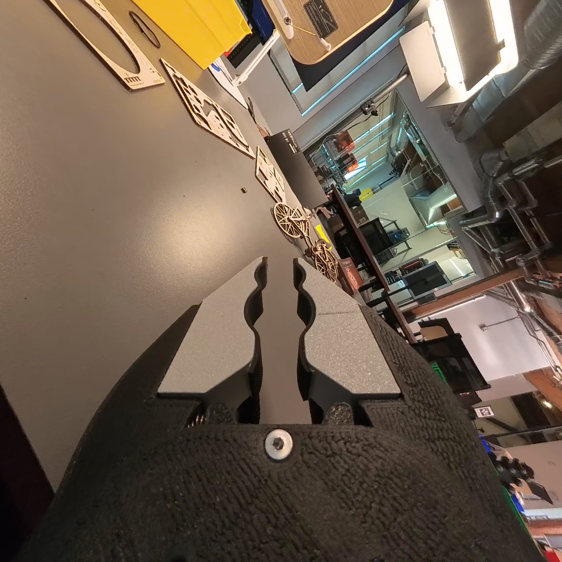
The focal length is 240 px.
Of the grey table @ (115, 212) and the round cut-out @ (121, 57), the camera is closer to the grey table.
The camera sees the small dark box @ (346, 275) at a depth of 57.6 centimetres.
As far as I can tell, the point at (128, 314) is 11.4 centimetres from the camera.
The distance between the lens and the wooden spoked-wheel model @ (291, 223) is 39.7 centimetres.
The estimated distance from the small dark box @ (346, 275) to the grey table @ (115, 212) is 51.1 centimetres.
Comparing how far the yellow box @ (194, 27) and the point at (413, 15) are from the camera, the nearer is the yellow box @ (194, 27).
